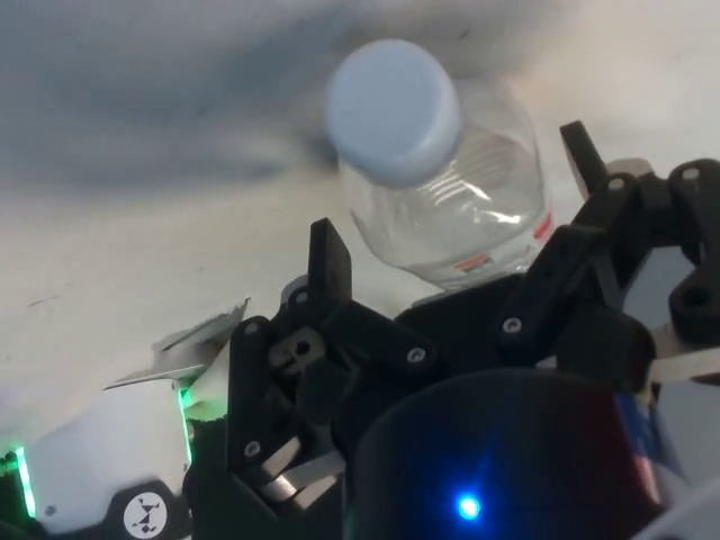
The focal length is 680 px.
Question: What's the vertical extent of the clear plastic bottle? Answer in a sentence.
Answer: It's 6.1 centimeters tall.

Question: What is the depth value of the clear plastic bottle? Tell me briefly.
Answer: 18.9 centimeters from the camera.

